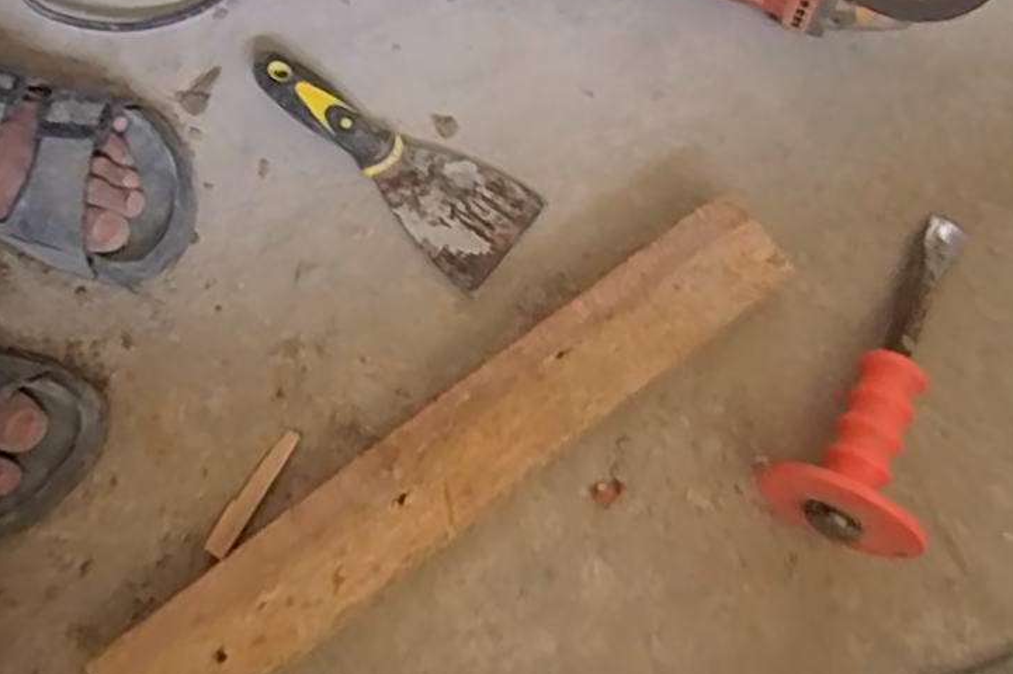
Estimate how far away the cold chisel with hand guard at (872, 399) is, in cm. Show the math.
Edges: (933, 214), (894, 559)
Real size ≈ 18.9 cm
Size in the image = √((933 - 894)² + (559 - 214)²) = 347 px
Focal length ≈ 880 px
Distance from the camera = focal length · real size / size in the image = 880 · 18.9 / 347 = 47.9 cm
